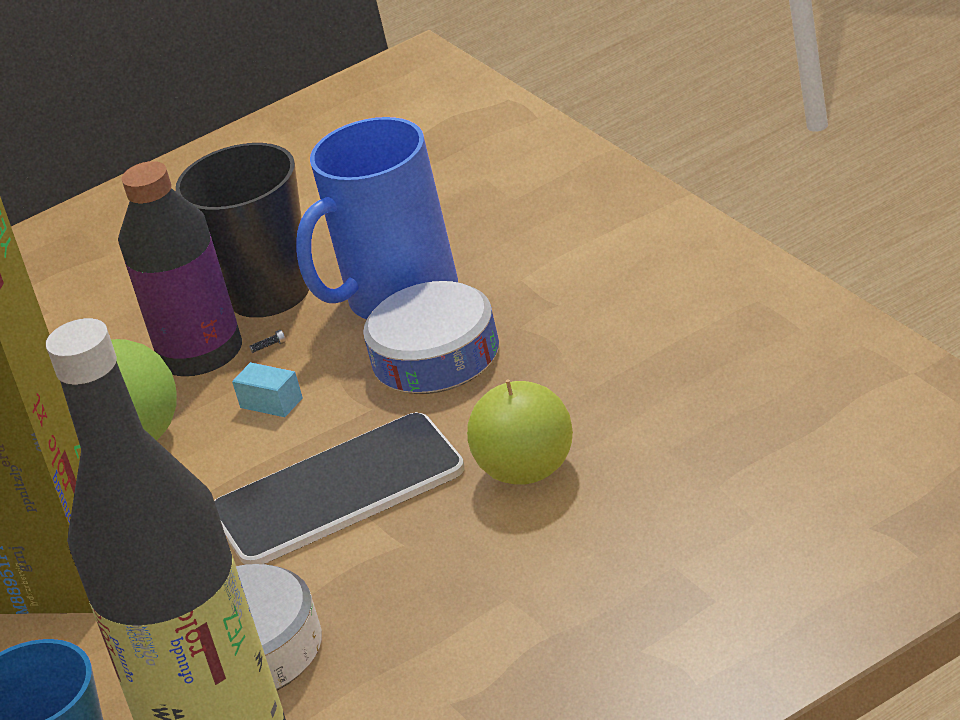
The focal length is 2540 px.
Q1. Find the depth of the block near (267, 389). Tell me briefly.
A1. About 1.64 metres.

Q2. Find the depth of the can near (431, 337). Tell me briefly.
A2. About 1.63 metres.

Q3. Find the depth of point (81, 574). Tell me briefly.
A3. About 1.27 metres.

